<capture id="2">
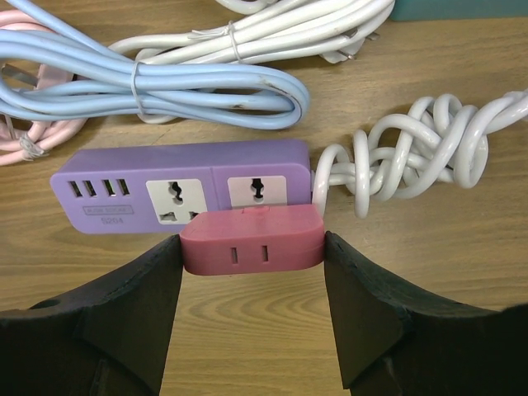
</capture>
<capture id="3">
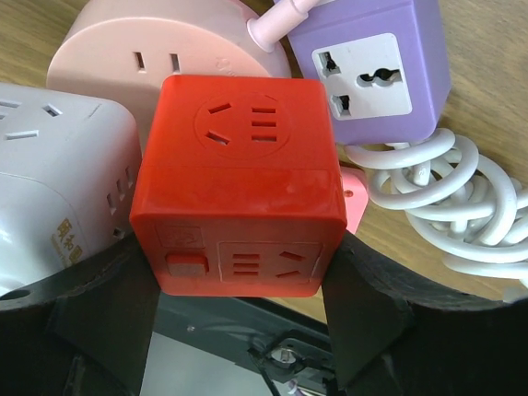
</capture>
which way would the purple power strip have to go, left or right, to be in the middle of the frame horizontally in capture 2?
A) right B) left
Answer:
A
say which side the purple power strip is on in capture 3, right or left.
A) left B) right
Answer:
B
